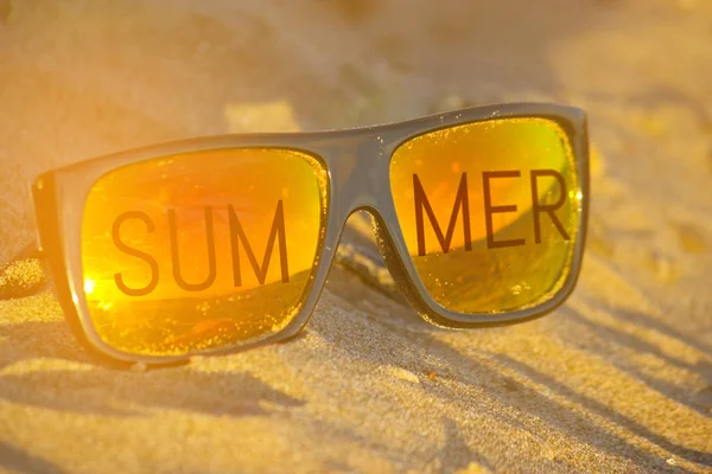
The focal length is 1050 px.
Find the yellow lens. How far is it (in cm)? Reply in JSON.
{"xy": [201, 248], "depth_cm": 26.3}
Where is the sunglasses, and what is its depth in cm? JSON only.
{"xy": [293, 213], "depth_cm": 27.2}
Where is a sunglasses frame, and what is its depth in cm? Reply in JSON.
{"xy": [345, 198], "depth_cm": 27.5}
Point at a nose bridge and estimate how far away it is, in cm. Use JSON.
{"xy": [360, 175], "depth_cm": 27.6}
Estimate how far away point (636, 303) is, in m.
0.361
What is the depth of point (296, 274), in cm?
27.2
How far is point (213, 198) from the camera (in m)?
0.264
